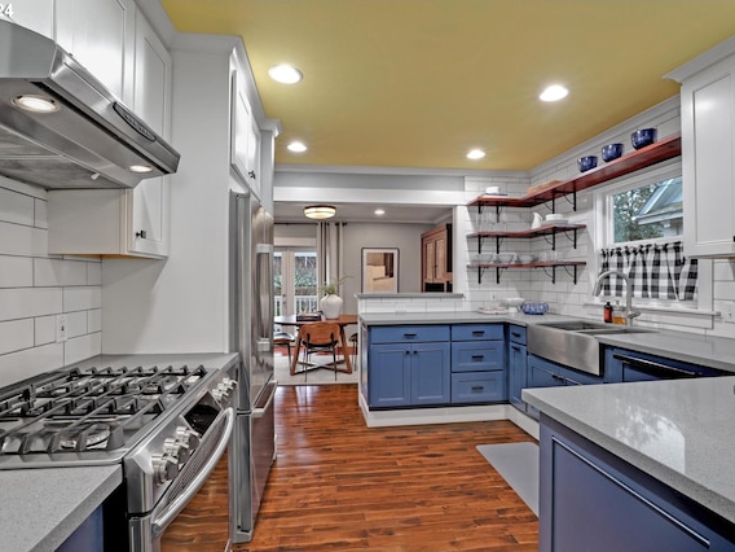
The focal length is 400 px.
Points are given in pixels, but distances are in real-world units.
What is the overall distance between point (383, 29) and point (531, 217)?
299 cm

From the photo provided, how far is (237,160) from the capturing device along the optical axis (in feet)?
6.75

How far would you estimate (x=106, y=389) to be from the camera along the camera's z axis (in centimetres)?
126

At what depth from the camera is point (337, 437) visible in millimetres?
3108

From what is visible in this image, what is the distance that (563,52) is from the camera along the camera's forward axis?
6.66ft

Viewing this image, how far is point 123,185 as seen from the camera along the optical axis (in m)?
1.47

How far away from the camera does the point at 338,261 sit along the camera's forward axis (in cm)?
729

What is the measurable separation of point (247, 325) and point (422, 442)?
178cm

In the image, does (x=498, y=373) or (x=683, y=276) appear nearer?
(x=683, y=276)

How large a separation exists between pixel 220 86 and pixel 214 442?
5.18 feet

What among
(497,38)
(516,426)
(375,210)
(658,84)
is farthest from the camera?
(375,210)

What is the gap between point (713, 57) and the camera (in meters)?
2.02

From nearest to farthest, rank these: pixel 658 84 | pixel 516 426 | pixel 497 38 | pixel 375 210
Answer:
1. pixel 497 38
2. pixel 658 84
3. pixel 516 426
4. pixel 375 210

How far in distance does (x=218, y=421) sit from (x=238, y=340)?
24.6 inches

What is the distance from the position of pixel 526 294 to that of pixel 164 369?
3697mm

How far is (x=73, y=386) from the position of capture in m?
1.28

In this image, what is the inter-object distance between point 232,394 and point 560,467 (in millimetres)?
1241

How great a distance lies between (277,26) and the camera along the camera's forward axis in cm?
185

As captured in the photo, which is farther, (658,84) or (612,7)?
(658,84)

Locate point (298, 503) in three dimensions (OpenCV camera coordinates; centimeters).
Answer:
(-38, 125, 220)

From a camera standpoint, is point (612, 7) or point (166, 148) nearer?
point (166, 148)

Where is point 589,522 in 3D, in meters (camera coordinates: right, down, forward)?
(0.54, 0.60, 0.97)

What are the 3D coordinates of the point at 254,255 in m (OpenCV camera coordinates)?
(-0.57, -0.10, 2.02)
